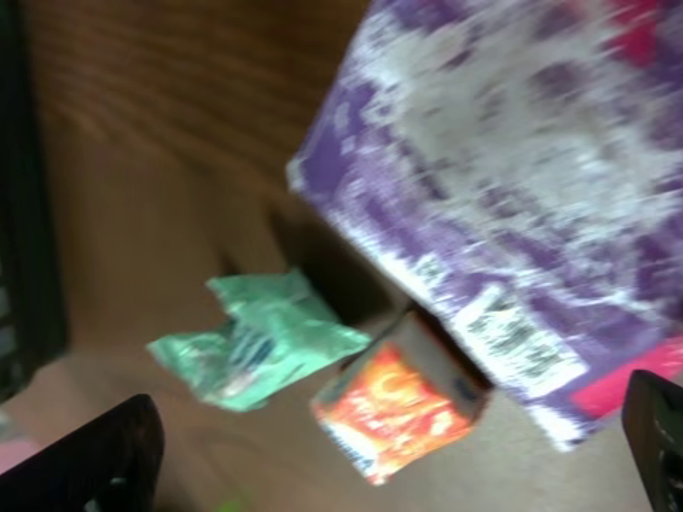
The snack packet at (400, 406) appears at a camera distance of 19.1 cm.
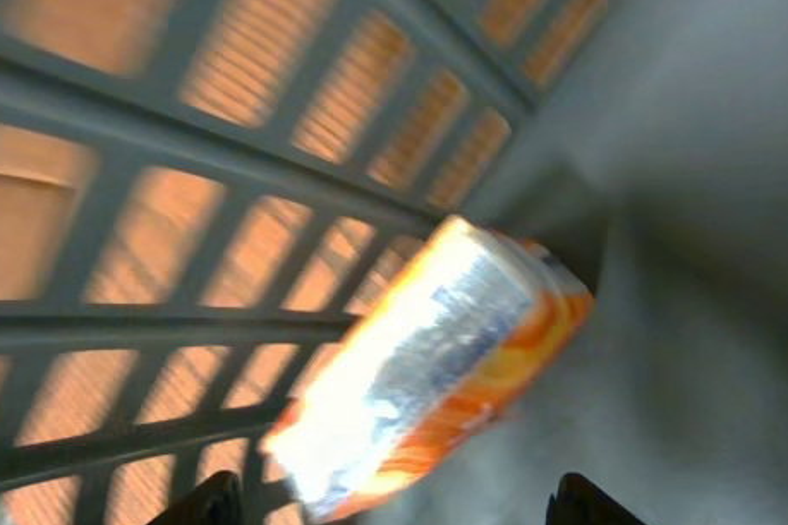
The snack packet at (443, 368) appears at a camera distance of 10.0 cm.
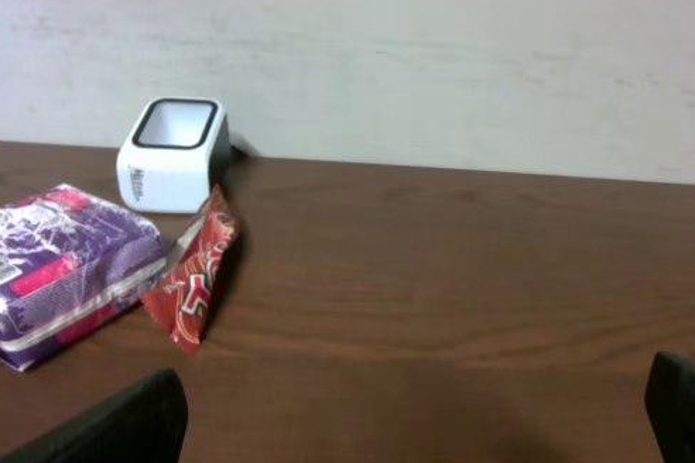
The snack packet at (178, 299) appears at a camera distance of 31.7 cm.
